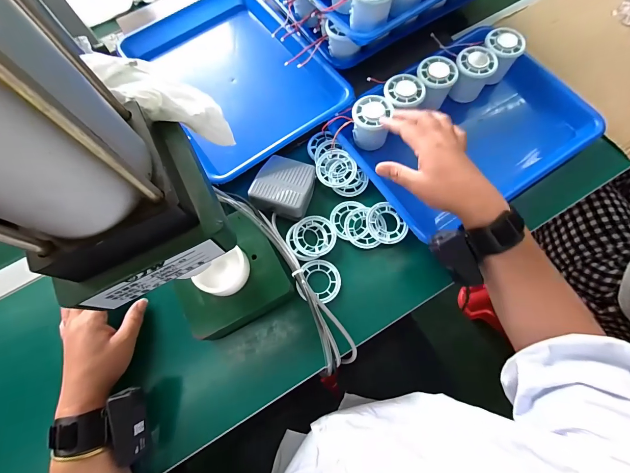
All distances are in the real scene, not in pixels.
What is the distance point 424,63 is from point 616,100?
32.9cm

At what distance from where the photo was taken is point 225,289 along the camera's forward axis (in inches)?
13.69

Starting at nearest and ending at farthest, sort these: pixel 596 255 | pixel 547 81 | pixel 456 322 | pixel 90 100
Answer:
pixel 90 100 < pixel 547 81 < pixel 456 322 < pixel 596 255

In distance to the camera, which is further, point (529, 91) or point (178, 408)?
point (529, 91)

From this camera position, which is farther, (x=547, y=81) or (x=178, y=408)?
(x=547, y=81)

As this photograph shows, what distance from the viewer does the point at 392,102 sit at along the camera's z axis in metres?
0.428

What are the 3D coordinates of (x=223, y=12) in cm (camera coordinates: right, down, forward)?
(-16.4, -40.2, 55.5)

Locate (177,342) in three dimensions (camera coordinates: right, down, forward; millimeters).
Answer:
(-190, 147, 429)

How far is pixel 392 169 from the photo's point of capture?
0.361 metres

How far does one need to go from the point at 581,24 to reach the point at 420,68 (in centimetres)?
35.9

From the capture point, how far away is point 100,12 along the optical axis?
1.915ft

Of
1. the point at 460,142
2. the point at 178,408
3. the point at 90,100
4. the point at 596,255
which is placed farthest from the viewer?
the point at 596,255

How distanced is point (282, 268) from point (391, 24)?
0.368 m

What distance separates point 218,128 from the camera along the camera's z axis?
0.232 metres

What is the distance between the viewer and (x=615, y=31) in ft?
1.748

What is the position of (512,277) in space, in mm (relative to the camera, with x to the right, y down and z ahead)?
(211, 44, 330)

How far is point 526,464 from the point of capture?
9.48 inches

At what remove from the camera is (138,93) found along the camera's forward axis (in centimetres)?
18.4

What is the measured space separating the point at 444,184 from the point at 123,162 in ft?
0.974

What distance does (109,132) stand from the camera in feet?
0.415

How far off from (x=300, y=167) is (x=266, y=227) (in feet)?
0.358

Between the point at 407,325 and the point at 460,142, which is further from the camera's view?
the point at 407,325

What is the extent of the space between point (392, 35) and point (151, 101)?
0.463m
